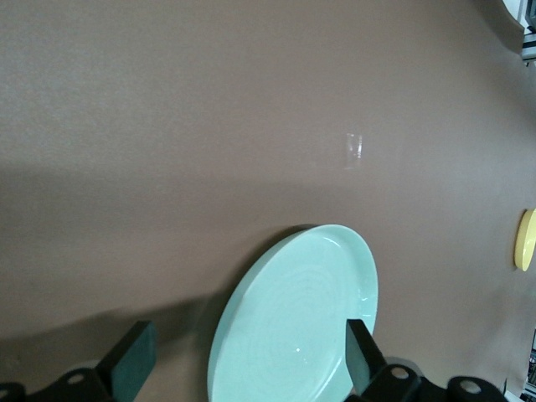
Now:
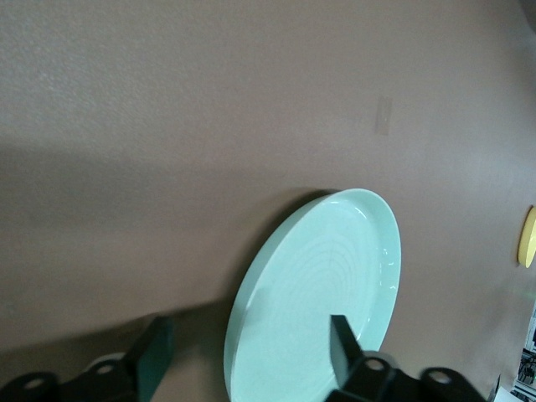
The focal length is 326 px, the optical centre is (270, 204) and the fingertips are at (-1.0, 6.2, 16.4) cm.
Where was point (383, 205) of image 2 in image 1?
[358, 238]
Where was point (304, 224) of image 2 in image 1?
[281, 258]
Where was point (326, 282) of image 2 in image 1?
[305, 308]
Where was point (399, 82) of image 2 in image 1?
[365, 116]
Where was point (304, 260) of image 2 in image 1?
[283, 289]
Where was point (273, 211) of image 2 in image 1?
[251, 248]
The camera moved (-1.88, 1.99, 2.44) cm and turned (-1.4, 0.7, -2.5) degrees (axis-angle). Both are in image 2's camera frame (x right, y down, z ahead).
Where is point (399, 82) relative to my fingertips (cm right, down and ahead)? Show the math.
Same point in image 1: (365, 116)
Lens distortion: small
Corrected for the turn = (365, 116) rotated by (1.4, -0.7, 2.5) degrees = (365, 112)
Shift in x = 365 − 399 = -34 px
Pixels from centre = 365 − 270 = 95 px
Depth = (focal length × move right − pixels from centre × move ahead) ÷ shift = (326 × (-1.88) − 95 × 2.44) ÷ (-34) = (-612.88 − 231.8) ÷ (-34) = -844.68 ÷ (-34) = 24.8 cm
Right of the camera = (x − centre x) × depth ÷ focal length = (399 − 270) × 24.8 ÷ 326 = 9.8 cm
Down from the camera = (y − centre y) × depth ÷ focal length = (82 − 204) × 24.8 ÷ 326 = -9.3 cm
From the fingertips = (right, down, depth) − fingertips = (9.8, -9.3, 24.8) − (-1.0, 6.2, 16.4) = (10.8, -15.5, 8.4) cm
Between the fingers? no
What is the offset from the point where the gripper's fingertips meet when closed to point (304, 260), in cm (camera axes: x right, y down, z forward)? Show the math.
Same point in image 1: (283, 289)
Lens distortion: small
Corrected for the turn = (283, 289) rotated by (1.4, -0.7, 2.5) degrees = (275, 281)
Shift in x = 275 − 304 = -29 px
Pixels from centre = 275 − 270 = 5 px
Depth = (focal length × move right − pixels from centre × move ahead) ÷ shift = (326 × (-1.88) − 5 × 2.44) ÷ (-29) = (-612.88 − 12.2) ÷ (-29) = -625.08 ÷ (-29) = 21.6 cm
Right of the camera = (x − centre x) × depth ÷ focal length = (304 − 270) × 21.6 ÷ 326 = 2.3 cm
Down from the camera = (y − centre y) × depth ÷ focal length = (260 − 204) × 21.6 ÷ 326 = 3.7 cm
From the fingertips = (right, down, depth) − fingertips = (2.3, 3.7, 21.6) − (-1.0, 6.2, 16.4) = (3.3, -2.5, 5.2) cm
Between the fingers? no
